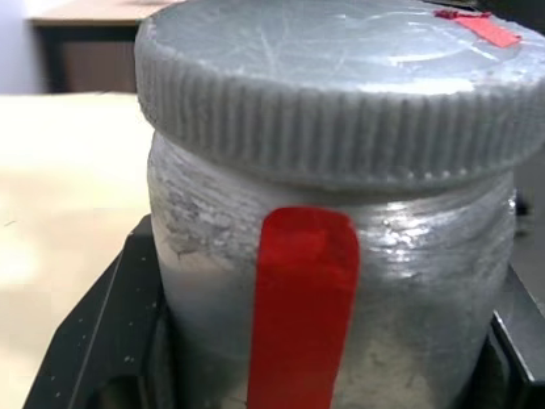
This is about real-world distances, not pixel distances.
Can you estimate how far the spot at [481, 65] is from the spot at [476, 37]? Answer: 0.9 cm
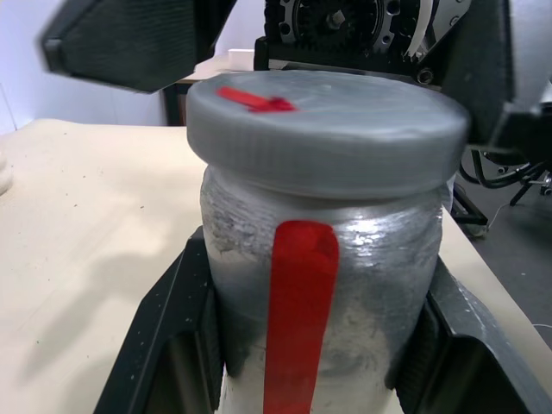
Can you estimate how far the spot at [235, 317] is from the spot at [360, 238]? Answer: 2.7 cm
